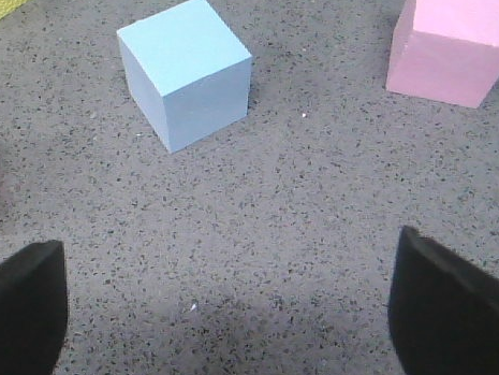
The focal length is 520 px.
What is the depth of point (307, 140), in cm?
34.9
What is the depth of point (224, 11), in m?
0.412
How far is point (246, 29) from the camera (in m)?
0.402
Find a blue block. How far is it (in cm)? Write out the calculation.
Location: (188, 67)
Endpoints: (160, 13), (218, 129)
Size in the image = √((218 - 160)² + (129 - 13)²) = 130 px
Real size ≈ 8.2 cm
Distance from the camera = focal length · real size / size in the image = 520 · 8.2 / 130 = 32.8 cm
